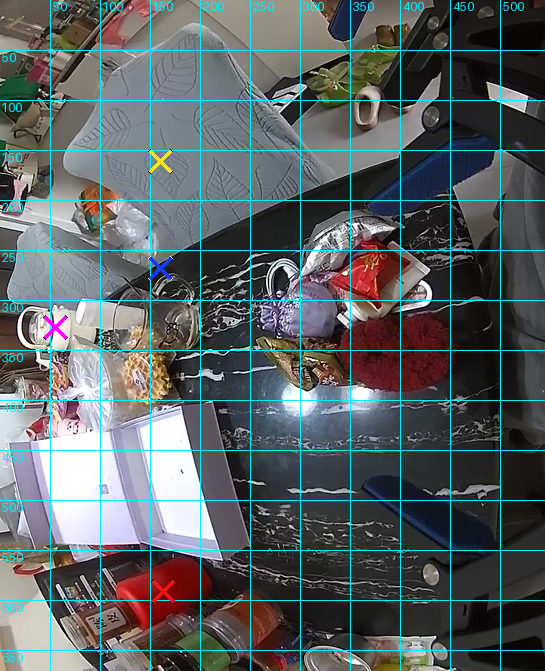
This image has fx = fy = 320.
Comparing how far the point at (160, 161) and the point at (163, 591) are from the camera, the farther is the point at (160, 161).
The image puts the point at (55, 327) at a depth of 0.577 m.
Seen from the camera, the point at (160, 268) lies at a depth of 0.541 m.
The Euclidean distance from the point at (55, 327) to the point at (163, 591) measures 0.566 m.
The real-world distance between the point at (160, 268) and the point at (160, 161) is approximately 0.240 m.
